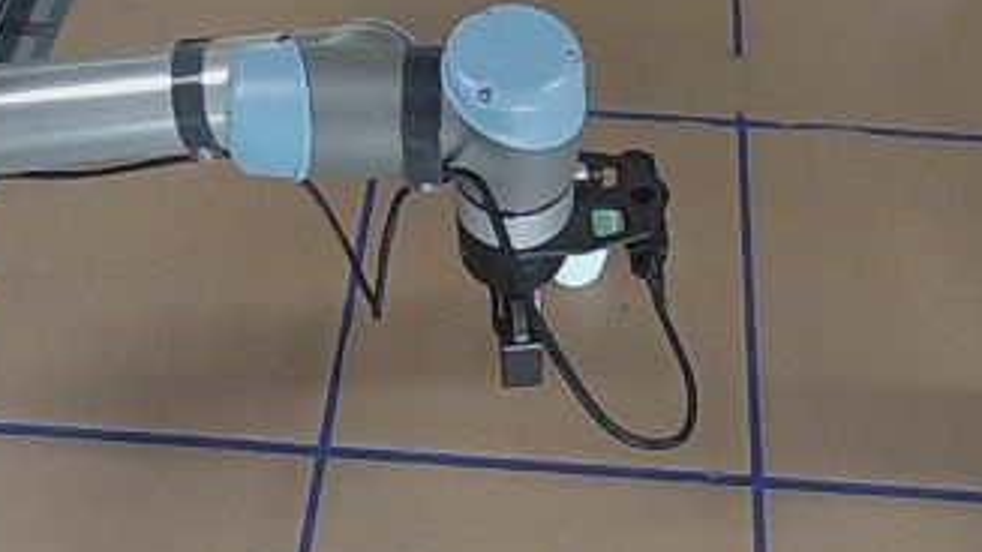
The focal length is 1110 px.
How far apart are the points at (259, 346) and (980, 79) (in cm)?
85.0
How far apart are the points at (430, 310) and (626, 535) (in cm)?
28.5
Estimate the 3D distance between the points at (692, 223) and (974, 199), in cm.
30.6
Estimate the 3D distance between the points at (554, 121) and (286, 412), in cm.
58.9
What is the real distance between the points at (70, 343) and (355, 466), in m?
0.32
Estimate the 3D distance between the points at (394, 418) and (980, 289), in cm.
59.8
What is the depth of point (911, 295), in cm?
111.9
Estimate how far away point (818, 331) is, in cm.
109.4
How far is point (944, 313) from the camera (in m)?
1.11
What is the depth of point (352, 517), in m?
0.99
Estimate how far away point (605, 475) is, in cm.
101.0
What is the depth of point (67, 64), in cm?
72.9
